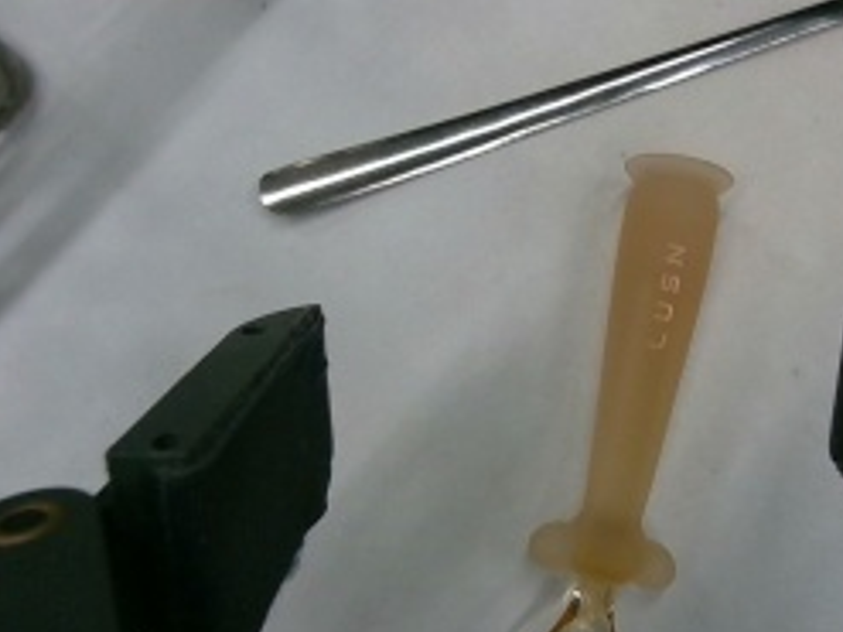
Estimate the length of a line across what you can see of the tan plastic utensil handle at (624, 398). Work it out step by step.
Real size ≈ 7.9 cm
Opposite edges: (599, 578), (659, 155)
Size in pixels = √((659 − 599)² + (578 − 155)²) = 427 px
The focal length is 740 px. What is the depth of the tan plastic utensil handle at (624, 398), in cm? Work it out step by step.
Distance = focal length × real size / size in pixels = 740 × 7.9 / 427 = 13.7 cm
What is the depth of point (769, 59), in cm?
16.0
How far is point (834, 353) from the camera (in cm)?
15.1
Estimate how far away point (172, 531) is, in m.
0.062
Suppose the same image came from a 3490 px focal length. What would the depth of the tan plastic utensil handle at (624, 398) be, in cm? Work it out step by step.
Distance = focal length × real size / size in pixels = 3490 × 7.9 / 427 = 64.6 cm
